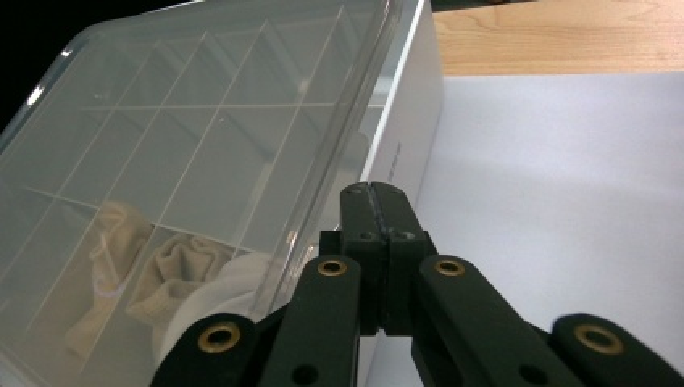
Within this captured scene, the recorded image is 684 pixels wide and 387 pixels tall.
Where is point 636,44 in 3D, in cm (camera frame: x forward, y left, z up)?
(20.7, -17.6, 8.9)

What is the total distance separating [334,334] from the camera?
0.055m

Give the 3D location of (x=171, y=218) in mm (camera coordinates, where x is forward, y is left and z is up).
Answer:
(191, 92, -14)

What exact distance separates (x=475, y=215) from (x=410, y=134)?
0.056 meters

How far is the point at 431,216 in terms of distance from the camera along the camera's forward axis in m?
0.188

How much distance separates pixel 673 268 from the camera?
13.8cm

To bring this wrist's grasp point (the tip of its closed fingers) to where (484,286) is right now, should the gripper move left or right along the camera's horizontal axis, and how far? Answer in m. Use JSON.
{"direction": "right", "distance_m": 0.018}

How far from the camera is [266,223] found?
0.547ft

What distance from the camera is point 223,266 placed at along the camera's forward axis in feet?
0.494

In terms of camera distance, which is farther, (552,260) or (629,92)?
(629,92)

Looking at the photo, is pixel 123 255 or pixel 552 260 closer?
pixel 552 260

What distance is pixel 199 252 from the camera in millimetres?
165

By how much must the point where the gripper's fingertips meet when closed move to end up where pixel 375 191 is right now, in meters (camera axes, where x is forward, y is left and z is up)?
(-0.008, -0.001, 0.007)

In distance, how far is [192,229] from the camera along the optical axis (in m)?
0.180

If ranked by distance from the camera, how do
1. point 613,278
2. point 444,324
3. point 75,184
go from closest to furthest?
1. point 444,324
2. point 613,278
3. point 75,184

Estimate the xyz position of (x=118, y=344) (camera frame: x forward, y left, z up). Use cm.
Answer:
(16.9, 10.8, -7.3)

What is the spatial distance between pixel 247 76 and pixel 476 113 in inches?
5.65

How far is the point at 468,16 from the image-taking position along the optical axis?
0.273m

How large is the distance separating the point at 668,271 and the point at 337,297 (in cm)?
15.0

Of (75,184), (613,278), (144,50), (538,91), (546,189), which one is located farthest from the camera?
(144,50)

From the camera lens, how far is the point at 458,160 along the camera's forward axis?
19.6 centimetres

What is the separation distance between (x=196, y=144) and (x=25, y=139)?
0.184m

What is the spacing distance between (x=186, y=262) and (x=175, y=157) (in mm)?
84

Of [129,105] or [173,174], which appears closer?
[173,174]

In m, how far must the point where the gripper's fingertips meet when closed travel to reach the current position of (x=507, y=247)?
0.090

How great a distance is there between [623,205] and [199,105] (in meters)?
0.240

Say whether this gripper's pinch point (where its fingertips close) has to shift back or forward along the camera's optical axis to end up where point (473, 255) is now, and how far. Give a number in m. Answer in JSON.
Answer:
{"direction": "forward", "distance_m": 0.058}
